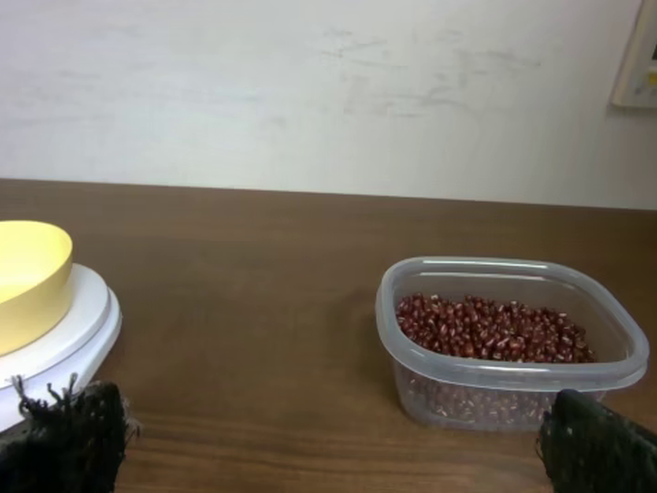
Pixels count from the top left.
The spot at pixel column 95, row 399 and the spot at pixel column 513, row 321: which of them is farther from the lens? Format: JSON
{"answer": "spot at pixel column 513, row 321"}
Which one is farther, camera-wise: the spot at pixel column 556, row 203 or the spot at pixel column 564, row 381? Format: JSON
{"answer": "spot at pixel column 556, row 203"}
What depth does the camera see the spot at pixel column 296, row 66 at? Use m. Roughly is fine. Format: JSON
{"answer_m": 0.55}
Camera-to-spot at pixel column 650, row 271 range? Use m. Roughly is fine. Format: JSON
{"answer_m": 0.47}
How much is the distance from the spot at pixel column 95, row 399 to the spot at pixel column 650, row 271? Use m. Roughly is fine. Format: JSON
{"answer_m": 0.55}
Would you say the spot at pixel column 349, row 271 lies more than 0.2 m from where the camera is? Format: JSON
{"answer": true}
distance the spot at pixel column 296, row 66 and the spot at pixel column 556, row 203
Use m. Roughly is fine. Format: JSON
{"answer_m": 0.40}
